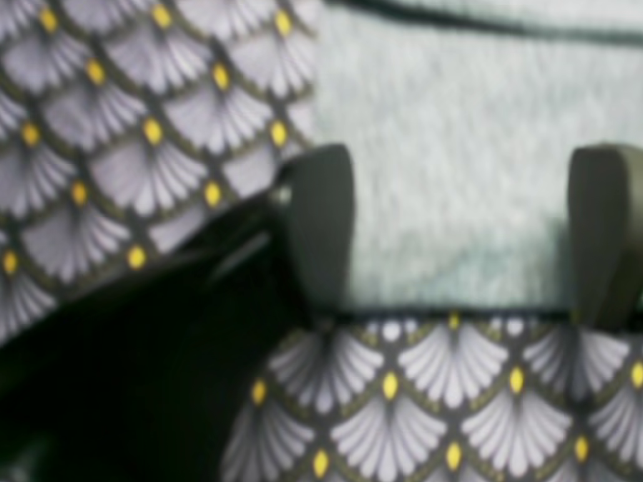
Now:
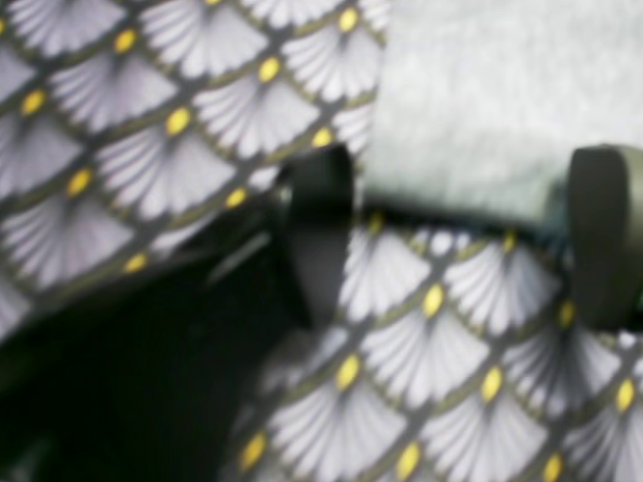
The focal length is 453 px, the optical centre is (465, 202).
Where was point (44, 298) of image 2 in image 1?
hidden
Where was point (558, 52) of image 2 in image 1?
[473, 135]
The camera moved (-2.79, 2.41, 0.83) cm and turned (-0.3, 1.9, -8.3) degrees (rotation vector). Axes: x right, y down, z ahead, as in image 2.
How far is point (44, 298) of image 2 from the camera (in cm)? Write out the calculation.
Same point in image 1: hidden, so can't triangulate
Depth by eye ≈ 10.9 cm
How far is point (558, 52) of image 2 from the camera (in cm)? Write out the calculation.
Same point in image 1: (473, 135)
Lens distortion: small
With the camera's turn undone = (473, 135) rotated by (0.3, -1.9, 8.3) degrees = (468, 133)
Shift in x = 468 - 558 = -90 px
Pixels from centre = 468 - 465 = 3 px
Depth = (focal length * move right - pixels from centre * move ahead) / shift = (453 * (-2.79) - 3 * 0.83) / (-90) = (-1263.87 - 2.49) / (-90) = -1266.36 / (-90) = 14.1 cm
